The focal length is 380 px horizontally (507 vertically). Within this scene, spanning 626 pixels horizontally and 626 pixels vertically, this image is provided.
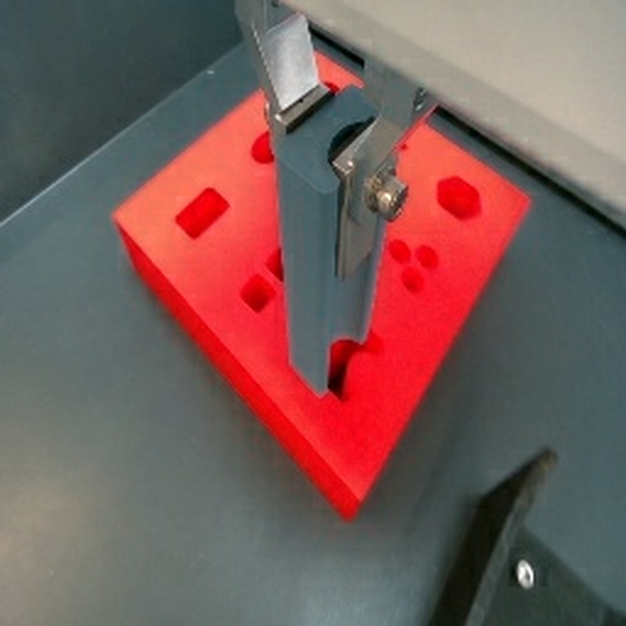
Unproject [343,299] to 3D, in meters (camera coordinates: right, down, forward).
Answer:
(0.017, -0.005, 0.176)

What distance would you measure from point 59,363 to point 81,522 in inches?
3.66

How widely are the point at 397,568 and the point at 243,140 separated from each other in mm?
261

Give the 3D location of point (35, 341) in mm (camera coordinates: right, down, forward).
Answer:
(-206, 16, 287)

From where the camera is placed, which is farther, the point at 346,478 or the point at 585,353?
the point at 585,353

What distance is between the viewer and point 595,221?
14.09 inches

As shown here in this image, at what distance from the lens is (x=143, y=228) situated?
0.272 m

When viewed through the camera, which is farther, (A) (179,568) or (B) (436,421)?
(B) (436,421)

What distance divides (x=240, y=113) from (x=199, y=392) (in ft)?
0.594

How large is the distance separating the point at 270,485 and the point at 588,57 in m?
0.234

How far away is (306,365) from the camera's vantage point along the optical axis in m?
0.192

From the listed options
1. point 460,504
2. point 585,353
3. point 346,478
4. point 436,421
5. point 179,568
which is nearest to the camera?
point 346,478

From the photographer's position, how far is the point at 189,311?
0.258 metres

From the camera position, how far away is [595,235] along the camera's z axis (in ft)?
1.148

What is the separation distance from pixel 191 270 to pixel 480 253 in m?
0.203

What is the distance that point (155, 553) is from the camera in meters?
0.231

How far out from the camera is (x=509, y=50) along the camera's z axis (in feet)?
0.203

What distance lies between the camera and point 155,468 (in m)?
0.252

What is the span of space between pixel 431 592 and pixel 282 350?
0.142 m

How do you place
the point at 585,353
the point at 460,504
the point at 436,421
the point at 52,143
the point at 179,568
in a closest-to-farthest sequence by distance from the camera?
the point at 179,568
the point at 460,504
the point at 436,421
the point at 585,353
the point at 52,143

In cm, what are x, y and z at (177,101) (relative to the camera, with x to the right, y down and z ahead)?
(-14.0, -17.2, 41.2)

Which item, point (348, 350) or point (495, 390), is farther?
point (495, 390)

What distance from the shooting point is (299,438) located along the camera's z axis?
0.223 meters
